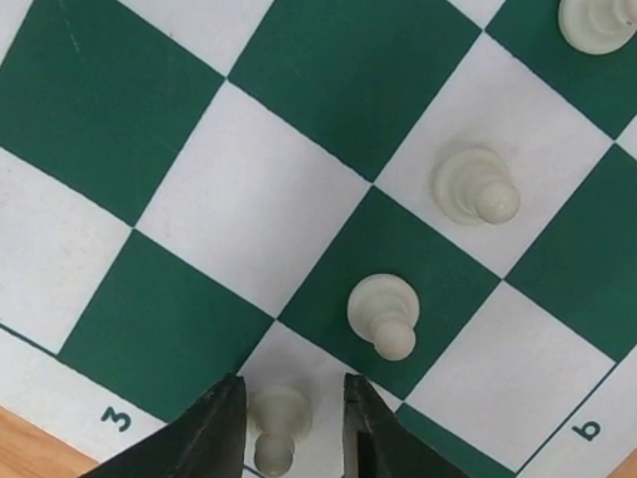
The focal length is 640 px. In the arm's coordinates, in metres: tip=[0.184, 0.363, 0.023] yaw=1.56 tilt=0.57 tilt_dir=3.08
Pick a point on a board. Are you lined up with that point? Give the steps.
Board: at (67, 163)
Where the gripper would land: (293, 387)
Error right in the image ~ -0.046 m
Error up in the image ~ 0.053 m
Image right, in the arm's axes = (cos(yaw), sin(yaw)) = (cos(1.56), sin(1.56)) = (0.011, 1.000)
Image up, in the arm's axes = (-sin(yaw), cos(yaw)) = (-1.000, 0.011)
Move = error right * image right + error up * image up = -0.046 * (0.011, 1.000) + 0.053 * (-1.000, 0.011) = (-0.054, -0.045) m
Goal = tip + move = (0.184, 0.363) + (-0.054, -0.045) = (0.130, 0.318) m
Length of the move = sqrt((-0.054)**2 + (-0.045)**2) = 0.070 m
Lined up (within 0.02 m)? 0.070 >= 0.02, so no
